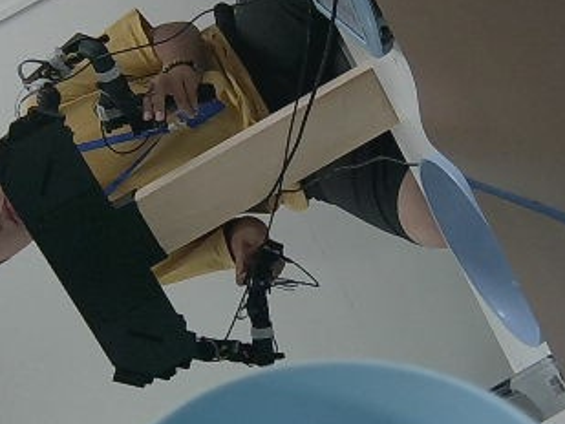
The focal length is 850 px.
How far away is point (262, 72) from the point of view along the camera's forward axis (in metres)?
1.609

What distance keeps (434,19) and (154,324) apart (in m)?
0.837

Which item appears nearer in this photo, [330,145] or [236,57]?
[330,145]

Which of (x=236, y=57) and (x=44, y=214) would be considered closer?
(x=44, y=214)

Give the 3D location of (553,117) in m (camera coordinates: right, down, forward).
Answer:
(0.138, -0.048, 0.434)

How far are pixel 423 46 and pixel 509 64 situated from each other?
12.8 cm

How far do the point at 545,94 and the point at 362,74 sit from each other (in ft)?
2.684

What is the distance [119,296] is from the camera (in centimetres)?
123.7

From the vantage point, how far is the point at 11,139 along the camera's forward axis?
1181mm

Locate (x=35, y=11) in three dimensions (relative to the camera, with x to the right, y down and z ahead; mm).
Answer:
(-696, -565, 2389)

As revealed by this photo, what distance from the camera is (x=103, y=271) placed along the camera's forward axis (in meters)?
1.226

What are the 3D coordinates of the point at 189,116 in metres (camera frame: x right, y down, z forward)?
(-0.158, -0.163, 1.438)

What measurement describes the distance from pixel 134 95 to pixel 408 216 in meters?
0.497

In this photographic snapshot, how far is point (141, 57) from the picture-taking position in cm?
153.2

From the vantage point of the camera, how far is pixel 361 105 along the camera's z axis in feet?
4.049

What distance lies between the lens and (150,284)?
4.075 ft

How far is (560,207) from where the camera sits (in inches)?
19.39

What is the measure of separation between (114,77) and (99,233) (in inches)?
9.53

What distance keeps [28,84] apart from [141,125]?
0.194m

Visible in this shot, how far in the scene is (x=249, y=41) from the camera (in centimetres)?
157.7
